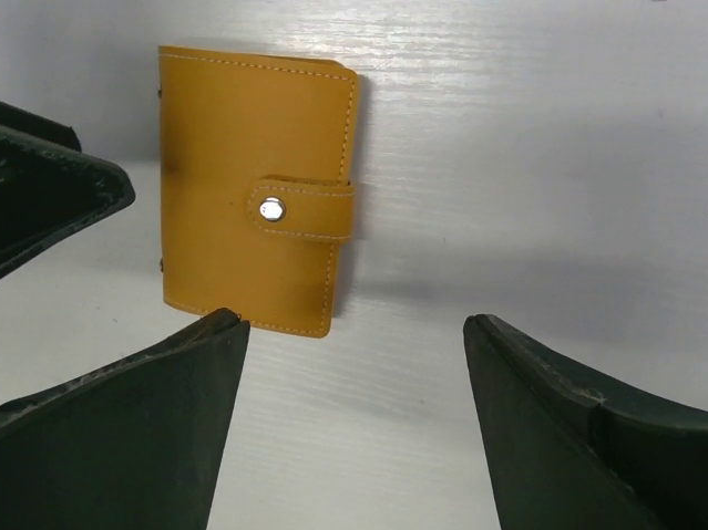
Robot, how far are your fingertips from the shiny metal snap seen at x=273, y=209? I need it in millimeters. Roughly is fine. Roughly 56 millimetres.
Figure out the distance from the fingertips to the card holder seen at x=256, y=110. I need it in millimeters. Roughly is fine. Roughly 85 millimetres.
